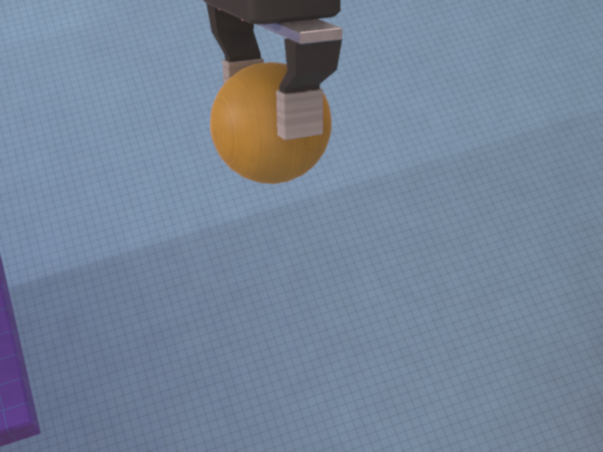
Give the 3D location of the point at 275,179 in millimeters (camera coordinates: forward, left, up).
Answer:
(548, 15, 26)

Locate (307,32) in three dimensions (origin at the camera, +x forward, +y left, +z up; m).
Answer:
(0.475, -0.003, 0.094)

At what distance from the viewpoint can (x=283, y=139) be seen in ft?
1.73

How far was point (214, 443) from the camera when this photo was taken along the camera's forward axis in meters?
1.35

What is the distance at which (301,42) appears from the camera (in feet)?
1.56

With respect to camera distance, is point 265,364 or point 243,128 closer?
point 243,128

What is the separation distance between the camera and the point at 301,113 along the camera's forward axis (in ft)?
1.69

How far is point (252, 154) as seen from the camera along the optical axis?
0.53 metres

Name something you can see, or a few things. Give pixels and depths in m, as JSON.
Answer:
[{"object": "ball", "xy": [257, 128], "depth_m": 0.525}]

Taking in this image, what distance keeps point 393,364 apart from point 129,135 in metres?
0.57

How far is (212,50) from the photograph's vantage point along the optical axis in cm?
167.4

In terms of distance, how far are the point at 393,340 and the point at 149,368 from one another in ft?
1.16

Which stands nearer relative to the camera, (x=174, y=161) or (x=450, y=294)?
(x=450, y=294)

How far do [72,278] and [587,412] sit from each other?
77.5 centimetres

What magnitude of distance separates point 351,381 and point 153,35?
0.71 meters

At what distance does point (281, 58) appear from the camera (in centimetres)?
166.7

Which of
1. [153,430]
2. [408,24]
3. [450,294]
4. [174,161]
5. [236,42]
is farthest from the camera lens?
[408,24]

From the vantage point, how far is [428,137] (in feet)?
5.22
